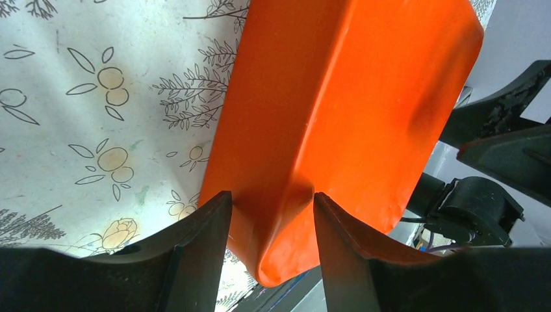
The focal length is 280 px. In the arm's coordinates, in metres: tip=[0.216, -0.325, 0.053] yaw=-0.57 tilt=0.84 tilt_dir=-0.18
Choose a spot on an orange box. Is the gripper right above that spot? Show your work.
Orange box: pixel (353, 67)
Where the gripper would land: (272, 194)
Gap right in the picture ≈ 0.029 m
Gap up in the picture ≈ 0.065 m
Picture right, in the arm's axes = (cos(yaw), sin(yaw)) = (cos(-0.57), sin(-0.57)) = (0.842, -0.540)
Picture up, in the arm's axes = (-sin(yaw), cos(yaw)) = (0.540, 0.842)
Move = gap right × picture right + gap up × picture up = 0.029 × (0.842, -0.540) + 0.065 × (0.540, 0.842) = (0.060, 0.039) m
Target = tip + move = (0.216, -0.325) + (0.060, 0.039) = (0.276, -0.286) m
Length of the move = √(0.060² + 0.039²) = 0.072 m
Lined up (within 0.02 m)? 0.072 ≥ 0.02, so no
